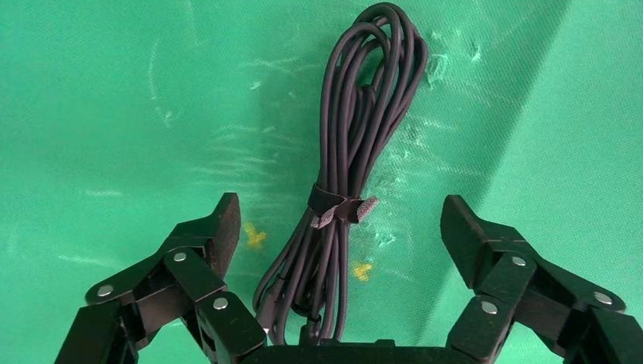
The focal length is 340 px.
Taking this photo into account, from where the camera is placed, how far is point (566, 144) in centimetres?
18.2

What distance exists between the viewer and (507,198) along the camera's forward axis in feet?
0.618

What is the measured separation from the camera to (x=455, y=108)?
17.8cm

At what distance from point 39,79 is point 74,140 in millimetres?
34

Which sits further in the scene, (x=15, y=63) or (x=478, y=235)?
(x=15, y=63)

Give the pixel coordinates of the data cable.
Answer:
(357, 128)

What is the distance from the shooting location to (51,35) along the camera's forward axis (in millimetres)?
172

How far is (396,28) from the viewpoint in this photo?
0.503 ft

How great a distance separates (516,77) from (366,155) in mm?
90

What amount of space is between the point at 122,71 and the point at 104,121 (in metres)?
0.029

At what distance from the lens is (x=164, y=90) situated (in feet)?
0.591

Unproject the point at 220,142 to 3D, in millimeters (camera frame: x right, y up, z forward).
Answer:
(-56, 22, 187)

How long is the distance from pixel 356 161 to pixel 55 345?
8.84 inches

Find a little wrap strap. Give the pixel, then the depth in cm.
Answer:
(342, 208), 16.3 cm

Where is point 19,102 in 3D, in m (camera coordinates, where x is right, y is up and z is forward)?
(-0.162, 0.043, 0.179)

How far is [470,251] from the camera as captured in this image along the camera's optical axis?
12.9cm

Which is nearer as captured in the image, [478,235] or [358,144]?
[478,235]

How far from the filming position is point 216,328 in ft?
0.260
